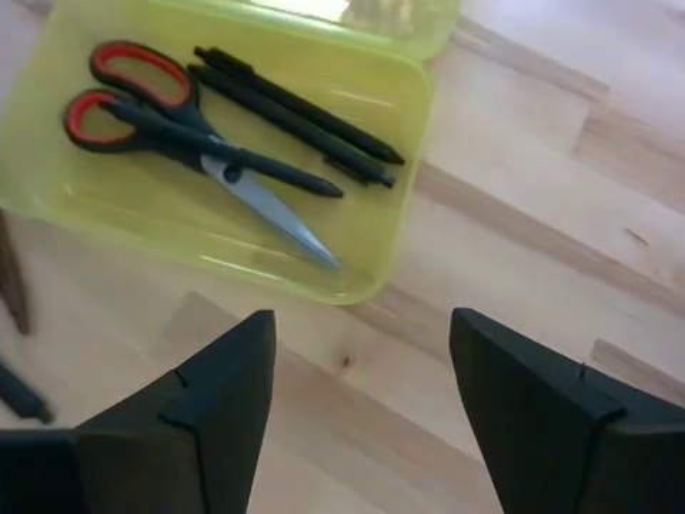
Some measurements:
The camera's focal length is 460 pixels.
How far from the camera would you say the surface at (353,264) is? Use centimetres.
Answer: Roughly 26 cm
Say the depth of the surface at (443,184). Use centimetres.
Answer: Roughly 27 cm
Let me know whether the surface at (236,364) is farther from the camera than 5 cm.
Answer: Yep
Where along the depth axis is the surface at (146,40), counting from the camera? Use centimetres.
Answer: Roughly 29 cm
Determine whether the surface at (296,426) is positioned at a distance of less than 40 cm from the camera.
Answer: Yep
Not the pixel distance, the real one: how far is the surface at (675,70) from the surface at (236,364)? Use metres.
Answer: Roughly 0.34 m
